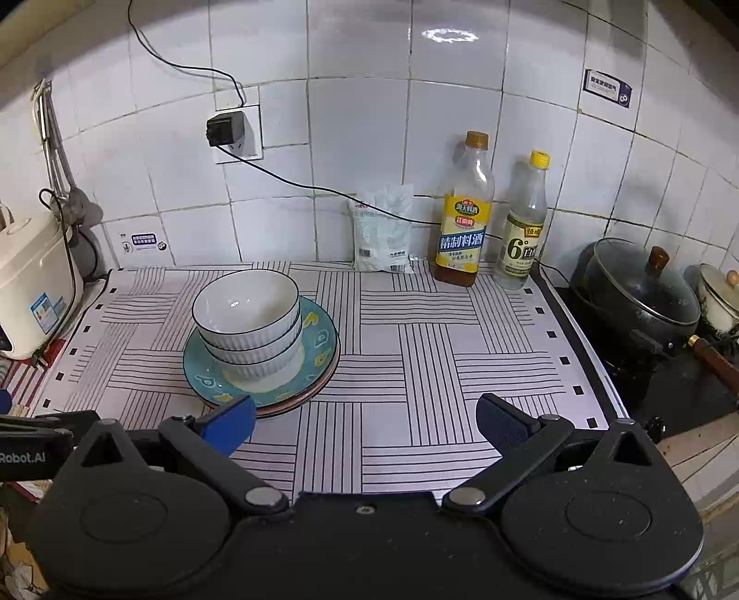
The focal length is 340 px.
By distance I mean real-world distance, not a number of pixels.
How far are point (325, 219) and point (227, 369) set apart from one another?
12.91 inches

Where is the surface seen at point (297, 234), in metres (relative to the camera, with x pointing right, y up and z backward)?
(-0.121, 0.151, -0.600)

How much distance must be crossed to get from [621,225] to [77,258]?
118.5 centimetres

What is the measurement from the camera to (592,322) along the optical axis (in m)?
0.512

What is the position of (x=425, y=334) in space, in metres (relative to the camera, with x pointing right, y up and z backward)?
(0.087, -0.022, -0.497)

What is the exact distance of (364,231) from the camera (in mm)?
548

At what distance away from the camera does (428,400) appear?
1.350ft

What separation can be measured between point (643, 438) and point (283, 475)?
0.343m

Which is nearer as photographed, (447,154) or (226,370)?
(226,370)

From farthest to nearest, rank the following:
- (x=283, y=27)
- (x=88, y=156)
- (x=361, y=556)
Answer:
1. (x=88, y=156)
2. (x=283, y=27)
3. (x=361, y=556)

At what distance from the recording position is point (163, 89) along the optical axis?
0.392m

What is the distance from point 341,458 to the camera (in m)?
0.355

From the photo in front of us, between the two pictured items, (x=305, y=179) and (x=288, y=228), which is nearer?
(x=305, y=179)

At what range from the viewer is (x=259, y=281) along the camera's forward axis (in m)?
0.396

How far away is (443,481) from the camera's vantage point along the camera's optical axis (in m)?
0.334

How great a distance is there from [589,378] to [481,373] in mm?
176

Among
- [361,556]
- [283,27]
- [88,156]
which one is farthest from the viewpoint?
[88,156]

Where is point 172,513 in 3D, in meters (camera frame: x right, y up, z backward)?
(-0.034, -0.034, -0.047)

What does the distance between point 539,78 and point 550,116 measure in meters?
0.070

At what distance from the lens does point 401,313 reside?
52.8cm

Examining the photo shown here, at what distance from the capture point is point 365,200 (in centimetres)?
53.5

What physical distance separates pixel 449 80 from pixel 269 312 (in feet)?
1.395
